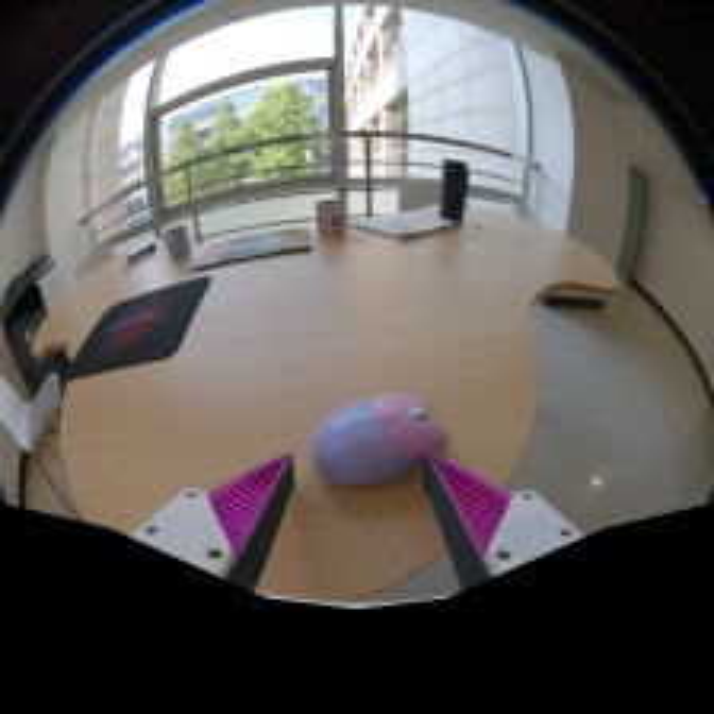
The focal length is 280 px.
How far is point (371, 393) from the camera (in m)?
0.25
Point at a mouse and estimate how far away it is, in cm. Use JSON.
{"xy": [374, 441], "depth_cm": 17.3}
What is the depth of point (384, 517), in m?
0.17
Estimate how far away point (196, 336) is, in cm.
33.2
